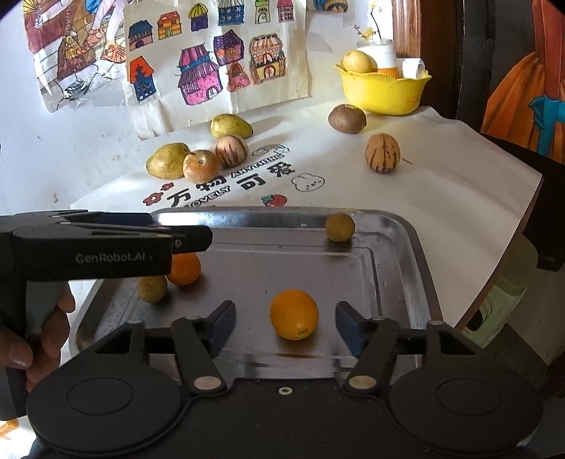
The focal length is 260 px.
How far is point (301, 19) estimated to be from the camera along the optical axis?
0.396m

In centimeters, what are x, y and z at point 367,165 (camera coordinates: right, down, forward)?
(11.5, -11.0, 34.5)

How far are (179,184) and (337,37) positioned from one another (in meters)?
0.485

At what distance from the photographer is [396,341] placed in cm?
7.9

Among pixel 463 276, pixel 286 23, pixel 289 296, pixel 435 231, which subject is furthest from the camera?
pixel 286 23

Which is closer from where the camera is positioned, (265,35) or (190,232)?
(190,232)

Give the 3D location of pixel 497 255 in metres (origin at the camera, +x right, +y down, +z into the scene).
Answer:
(0.223, 0.013, 0.211)

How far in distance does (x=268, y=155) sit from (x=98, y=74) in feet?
1.088

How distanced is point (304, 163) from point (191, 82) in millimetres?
258

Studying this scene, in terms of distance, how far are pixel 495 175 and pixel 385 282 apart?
11.97 inches

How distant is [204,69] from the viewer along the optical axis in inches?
14.86

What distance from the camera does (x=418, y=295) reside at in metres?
0.184

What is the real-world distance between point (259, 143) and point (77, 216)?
1.078ft

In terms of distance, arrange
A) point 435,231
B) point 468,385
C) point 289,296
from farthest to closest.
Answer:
1. point 435,231
2. point 289,296
3. point 468,385

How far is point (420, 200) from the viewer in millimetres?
283

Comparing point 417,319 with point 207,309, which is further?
point 207,309

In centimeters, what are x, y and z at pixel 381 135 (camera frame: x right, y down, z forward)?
(12.4, -13.9, 30.4)

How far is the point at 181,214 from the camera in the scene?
0.283 meters

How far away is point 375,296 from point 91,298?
10.16 inches

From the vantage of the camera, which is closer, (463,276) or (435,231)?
(463,276)

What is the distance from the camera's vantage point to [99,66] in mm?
273

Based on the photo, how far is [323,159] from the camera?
14.43 inches

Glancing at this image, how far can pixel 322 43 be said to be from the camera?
46.1 cm
